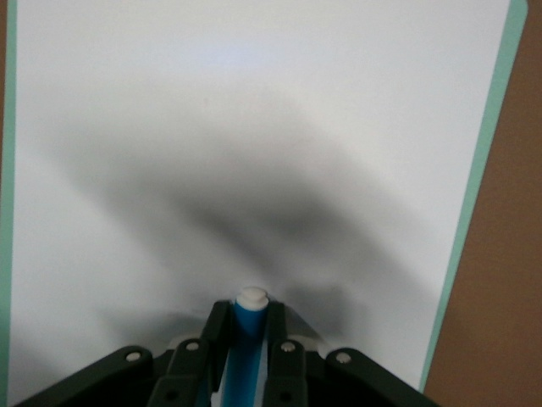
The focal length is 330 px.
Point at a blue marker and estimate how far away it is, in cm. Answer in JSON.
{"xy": [251, 303], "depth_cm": 14.7}
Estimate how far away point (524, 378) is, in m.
0.168
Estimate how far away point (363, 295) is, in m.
0.160
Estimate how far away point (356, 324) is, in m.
0.162
